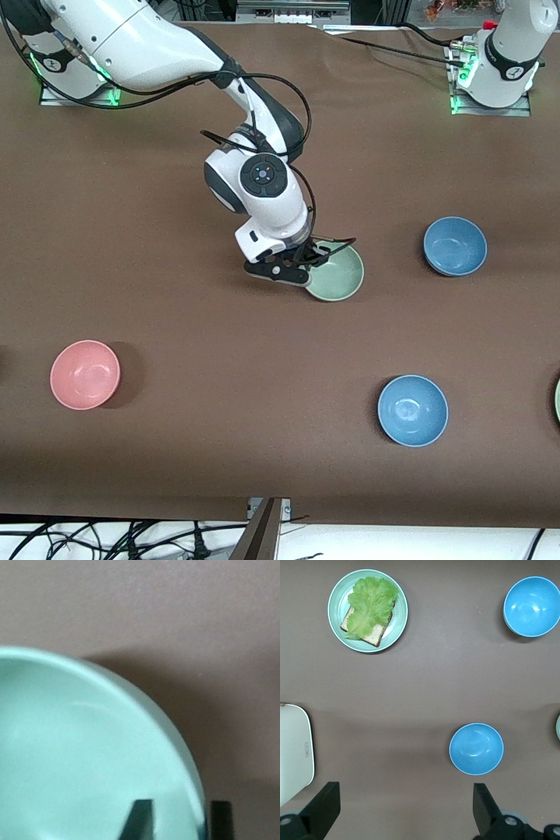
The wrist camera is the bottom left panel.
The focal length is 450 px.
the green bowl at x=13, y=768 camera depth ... 221 millimeters
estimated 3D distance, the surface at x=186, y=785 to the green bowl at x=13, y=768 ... 100 millimeters
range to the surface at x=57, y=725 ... 213 millimeters
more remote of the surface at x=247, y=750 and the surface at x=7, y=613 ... The surface at x=7, y=613
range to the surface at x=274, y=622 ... 174 millimeters
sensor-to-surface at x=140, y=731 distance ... 200 millimeters
